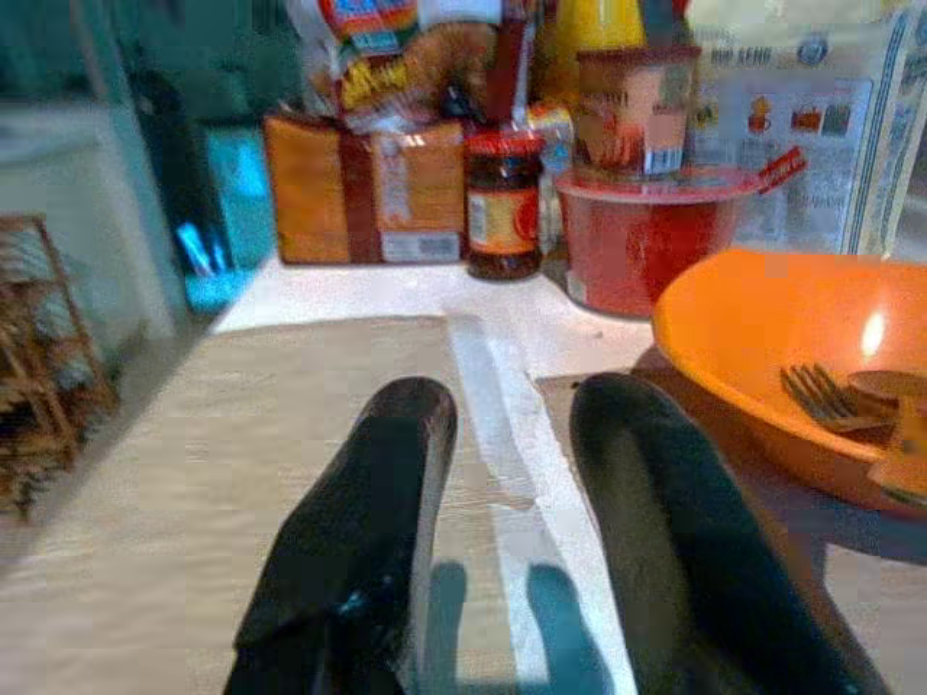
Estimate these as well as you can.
From the camera's view, does putting your hand on the left side of the dark jar seen at 503,159 and pushing move the dark jar seen at 503,159 toward the spoon seen at 879,387? yes
If the spoon seen at 879,387 swapped spots with whatever lies at the centre of the frame, would the centre item head right or left? right
To bring the camera into contact with one of the brown package seen at 358,199 or the spoon seen at 879,387, which needs less travel? the spoon
If someone named the wrong side of the dark jar seen at 503,159 for the brown package seen at 358,199 from the camera's view, which side would the error say: right or left? right
Someone facing the camera is told to glance toward the red container seen at 635,235. With 12 o'clock straight ahead, should they glance nearer 3 o'clock or 9 o'clock? 9 o'clock
